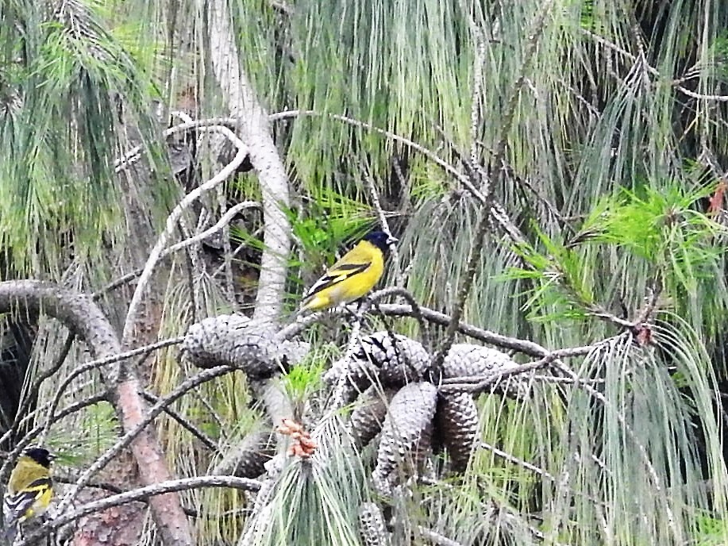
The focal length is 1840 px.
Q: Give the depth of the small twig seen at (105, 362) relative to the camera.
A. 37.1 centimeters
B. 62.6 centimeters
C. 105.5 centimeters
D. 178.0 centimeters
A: D.
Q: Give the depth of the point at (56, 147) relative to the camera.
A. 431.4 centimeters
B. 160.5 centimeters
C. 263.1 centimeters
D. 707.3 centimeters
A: B.
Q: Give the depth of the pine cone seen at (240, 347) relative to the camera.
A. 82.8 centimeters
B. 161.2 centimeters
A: B.
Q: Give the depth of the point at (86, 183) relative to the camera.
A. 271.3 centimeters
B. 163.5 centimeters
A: B.
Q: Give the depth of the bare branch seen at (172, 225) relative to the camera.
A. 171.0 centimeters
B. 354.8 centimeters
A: A.
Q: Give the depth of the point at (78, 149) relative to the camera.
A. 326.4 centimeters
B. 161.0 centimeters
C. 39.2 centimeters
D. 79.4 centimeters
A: B.
